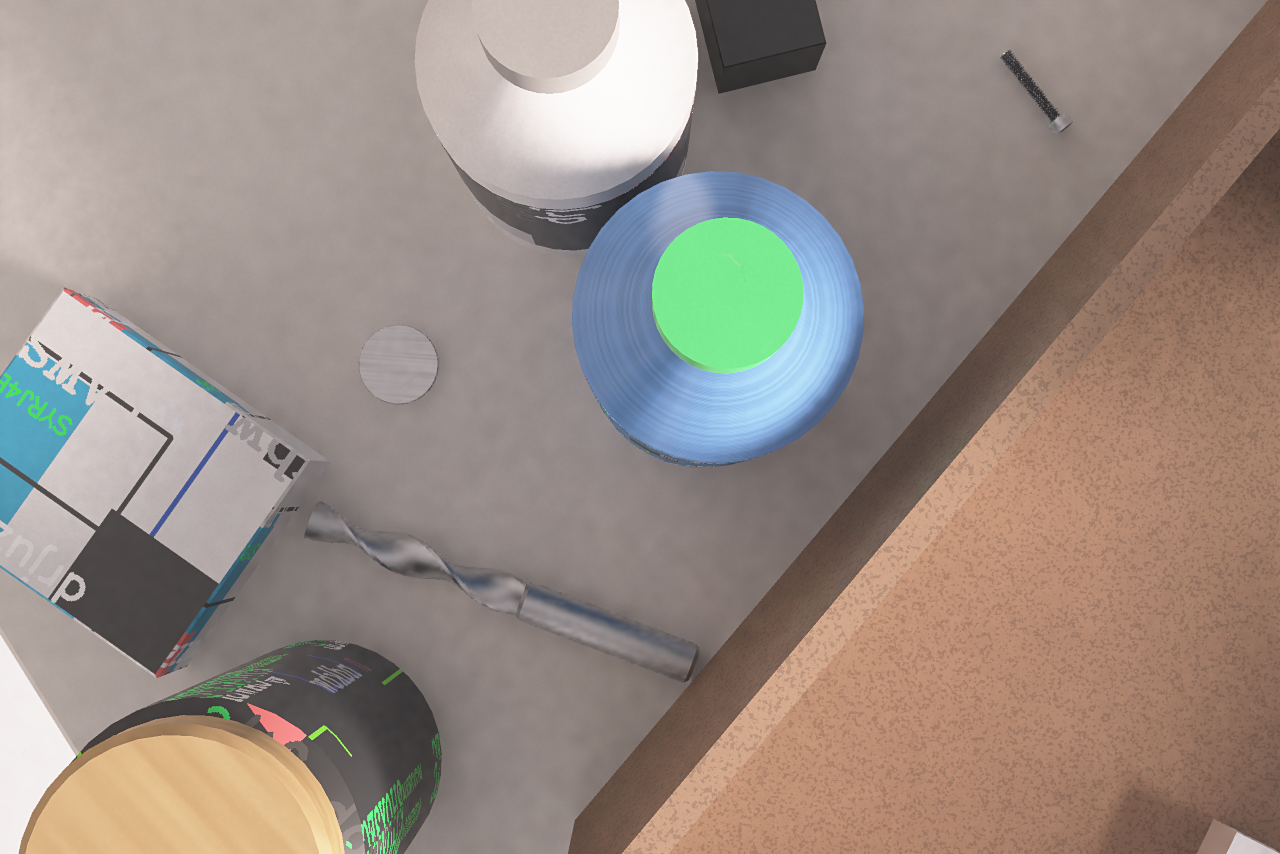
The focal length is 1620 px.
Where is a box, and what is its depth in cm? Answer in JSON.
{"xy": [136, 483], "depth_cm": 43.0}
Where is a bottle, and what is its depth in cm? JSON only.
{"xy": [558, 107], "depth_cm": 34.8}
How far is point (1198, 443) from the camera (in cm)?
45.6
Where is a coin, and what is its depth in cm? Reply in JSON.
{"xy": [398, 364], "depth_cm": 45.9}
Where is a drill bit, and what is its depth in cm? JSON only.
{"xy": [516, 597], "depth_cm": 45.0}
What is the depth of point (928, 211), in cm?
46.2
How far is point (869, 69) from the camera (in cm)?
46.4
